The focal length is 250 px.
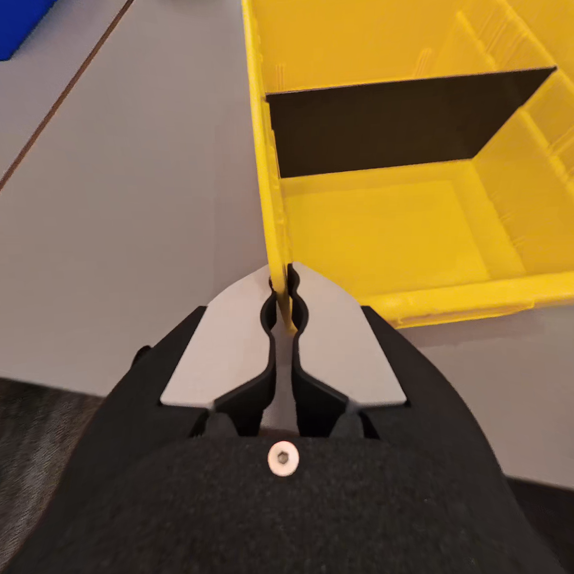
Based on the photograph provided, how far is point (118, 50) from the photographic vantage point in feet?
1.059

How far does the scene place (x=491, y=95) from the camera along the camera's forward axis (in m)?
0.175

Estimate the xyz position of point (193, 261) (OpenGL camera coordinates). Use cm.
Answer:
(-8.0, 2.2, -21.3)

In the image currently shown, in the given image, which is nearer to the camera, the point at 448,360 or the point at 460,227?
the point at 448,360

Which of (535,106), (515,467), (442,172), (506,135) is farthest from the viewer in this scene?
(442,172)

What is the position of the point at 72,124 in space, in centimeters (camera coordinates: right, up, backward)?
(-24.0, 18.1, -27.7)

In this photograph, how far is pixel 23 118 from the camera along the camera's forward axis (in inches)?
11.35

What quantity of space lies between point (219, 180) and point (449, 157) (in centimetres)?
21.5

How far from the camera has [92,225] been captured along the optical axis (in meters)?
0.229

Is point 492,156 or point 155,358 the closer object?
point 155,358

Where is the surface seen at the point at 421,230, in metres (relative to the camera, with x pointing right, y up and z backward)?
(0.115, 0.048, -0.215)

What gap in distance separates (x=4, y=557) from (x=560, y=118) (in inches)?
53.33

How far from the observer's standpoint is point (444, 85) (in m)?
0.168

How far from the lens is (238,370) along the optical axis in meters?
0.071

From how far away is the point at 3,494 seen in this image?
2.372 feet

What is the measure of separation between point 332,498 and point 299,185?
228 mm

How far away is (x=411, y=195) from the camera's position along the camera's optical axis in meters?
0.225

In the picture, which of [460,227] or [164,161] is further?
[164,161]

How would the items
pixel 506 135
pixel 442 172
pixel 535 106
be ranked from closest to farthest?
pixel 535 106, pixel 506 135, pixel 442 172

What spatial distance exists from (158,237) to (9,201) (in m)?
0.161

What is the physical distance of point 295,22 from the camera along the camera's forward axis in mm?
227

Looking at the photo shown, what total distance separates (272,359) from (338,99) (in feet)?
0.597

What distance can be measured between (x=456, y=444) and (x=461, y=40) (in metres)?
0.335
